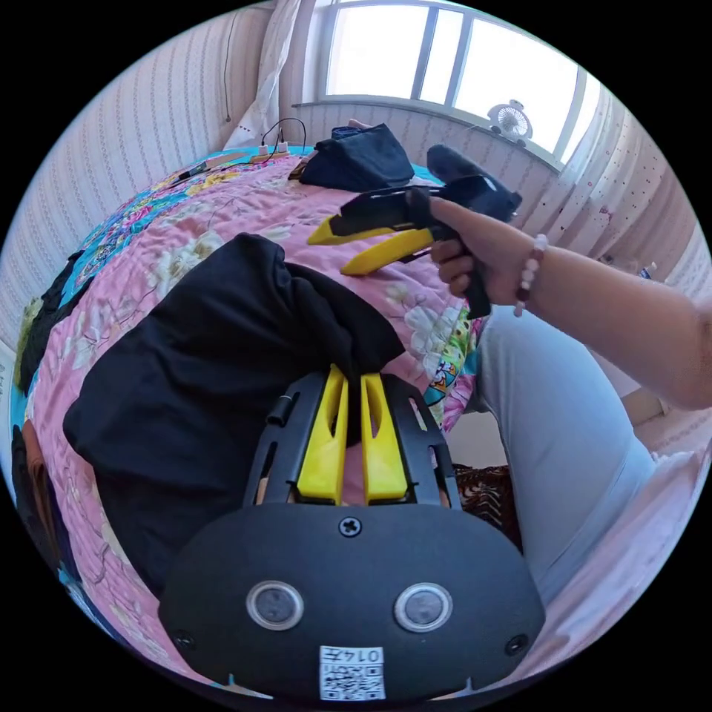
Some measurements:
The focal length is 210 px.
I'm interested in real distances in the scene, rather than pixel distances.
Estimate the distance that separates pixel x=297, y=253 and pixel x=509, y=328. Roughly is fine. About 0.31 metres
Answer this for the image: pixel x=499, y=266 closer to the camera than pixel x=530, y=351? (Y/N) Y
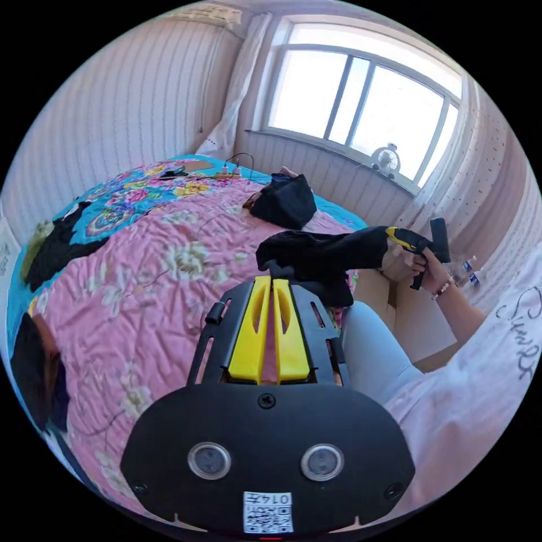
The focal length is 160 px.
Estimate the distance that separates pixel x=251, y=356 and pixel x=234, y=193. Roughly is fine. About 0.85 metres
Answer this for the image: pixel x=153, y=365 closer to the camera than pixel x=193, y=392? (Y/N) N
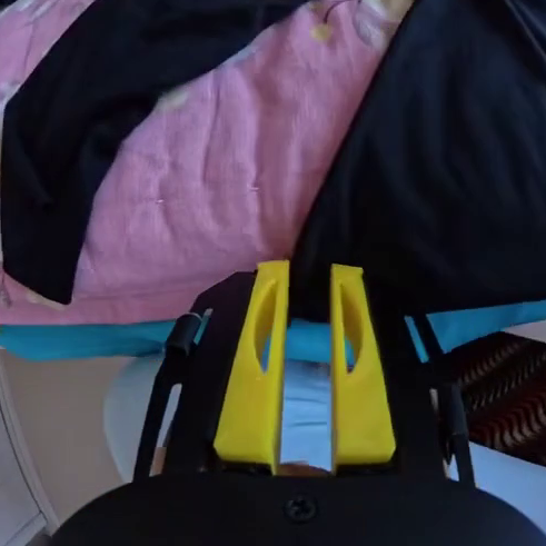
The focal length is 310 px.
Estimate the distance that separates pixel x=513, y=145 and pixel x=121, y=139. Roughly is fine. About 0.22 metres
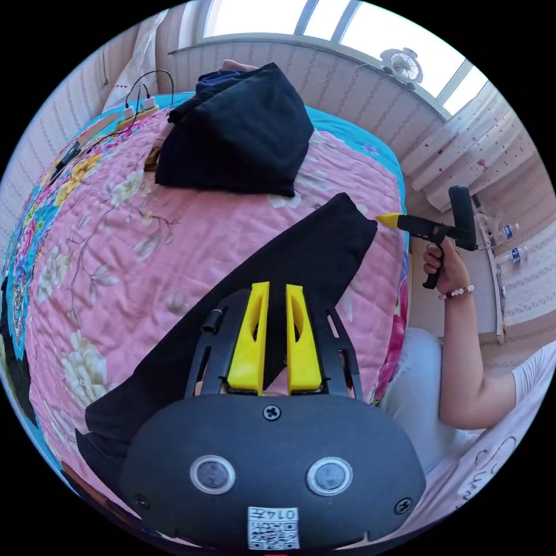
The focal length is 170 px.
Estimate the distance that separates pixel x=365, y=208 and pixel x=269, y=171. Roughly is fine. About 0.18 metres
